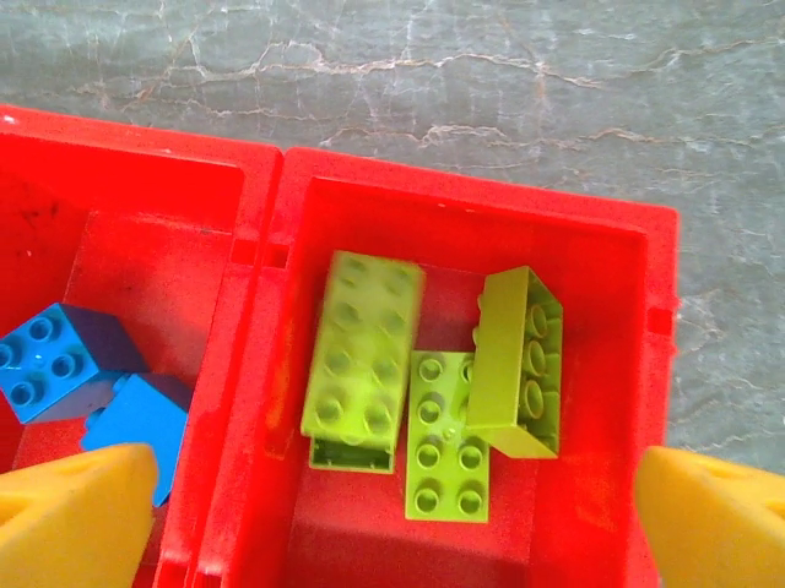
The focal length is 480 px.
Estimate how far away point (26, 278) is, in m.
0.193
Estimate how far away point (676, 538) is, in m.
0.081
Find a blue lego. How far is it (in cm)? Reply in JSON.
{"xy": [64, 360], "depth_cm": 17.0}
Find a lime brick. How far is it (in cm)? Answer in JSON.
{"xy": [448, 459], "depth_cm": 18.1}
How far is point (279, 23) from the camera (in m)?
0.243
